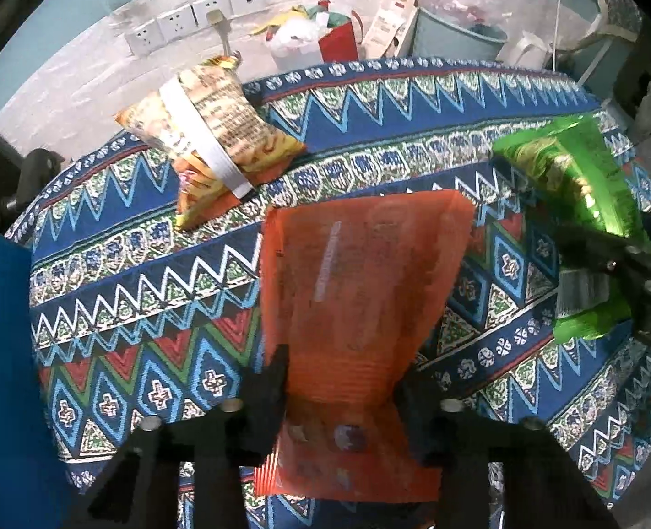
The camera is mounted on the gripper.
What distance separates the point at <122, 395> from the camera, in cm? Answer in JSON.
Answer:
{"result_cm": 11.0}
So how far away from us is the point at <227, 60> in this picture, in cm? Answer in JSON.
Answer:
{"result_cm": 11.3}
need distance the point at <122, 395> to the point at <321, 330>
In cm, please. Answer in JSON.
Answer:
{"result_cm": 11.8}
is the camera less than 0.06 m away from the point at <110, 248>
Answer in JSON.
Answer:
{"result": false}
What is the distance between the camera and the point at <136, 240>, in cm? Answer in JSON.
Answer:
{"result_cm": 13.8}
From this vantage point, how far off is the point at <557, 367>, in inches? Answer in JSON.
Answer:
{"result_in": 4.8}
